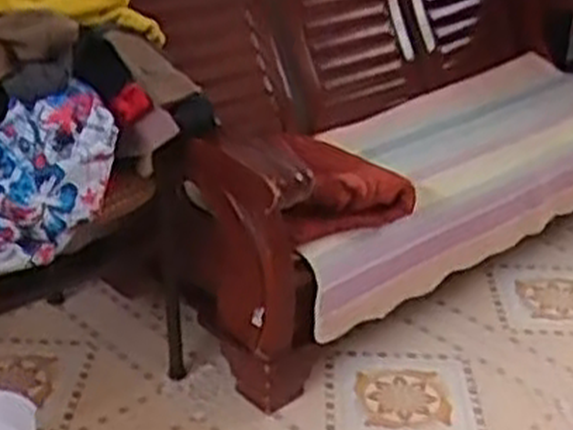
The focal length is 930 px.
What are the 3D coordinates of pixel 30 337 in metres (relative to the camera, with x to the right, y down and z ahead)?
(-0.554, 0.265, 1.996)

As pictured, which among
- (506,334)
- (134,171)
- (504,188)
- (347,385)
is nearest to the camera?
(134,171)

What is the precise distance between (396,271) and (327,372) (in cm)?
27.2

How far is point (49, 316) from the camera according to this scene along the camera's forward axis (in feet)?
6.68

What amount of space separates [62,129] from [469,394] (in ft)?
3.44

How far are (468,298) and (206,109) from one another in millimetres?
1027

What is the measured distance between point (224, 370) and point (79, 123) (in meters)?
0.66

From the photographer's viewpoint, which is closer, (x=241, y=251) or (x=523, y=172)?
(x=241, y=251)

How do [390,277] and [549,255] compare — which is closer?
[390,277]

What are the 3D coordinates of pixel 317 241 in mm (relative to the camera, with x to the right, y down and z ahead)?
(60, 51, 1789)

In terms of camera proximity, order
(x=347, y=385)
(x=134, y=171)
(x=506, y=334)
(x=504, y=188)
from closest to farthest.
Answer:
(x=134, y=171), (x=347, y=385), (x=506, y=334), (x=504, y=188)

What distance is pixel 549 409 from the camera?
2.00m

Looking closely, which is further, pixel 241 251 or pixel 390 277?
pixel 390 277

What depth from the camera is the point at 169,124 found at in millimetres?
1610

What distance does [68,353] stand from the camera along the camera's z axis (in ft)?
6.43

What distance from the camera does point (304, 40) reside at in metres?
2.15

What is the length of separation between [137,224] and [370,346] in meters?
0.63

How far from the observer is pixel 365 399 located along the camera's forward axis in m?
1.93

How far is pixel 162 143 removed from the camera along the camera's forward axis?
164.8 centimetres

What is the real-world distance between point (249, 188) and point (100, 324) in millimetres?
625

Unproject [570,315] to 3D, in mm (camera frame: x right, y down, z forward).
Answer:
(716, 251, 2351)

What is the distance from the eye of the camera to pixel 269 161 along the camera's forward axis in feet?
5.06

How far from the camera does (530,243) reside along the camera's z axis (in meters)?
2.66
